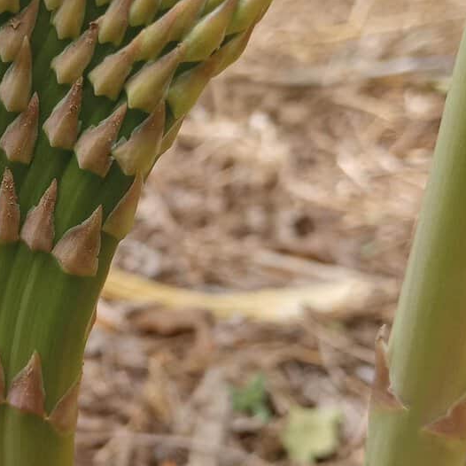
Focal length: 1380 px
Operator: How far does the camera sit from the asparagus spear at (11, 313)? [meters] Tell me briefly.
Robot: Around 0.177 m.
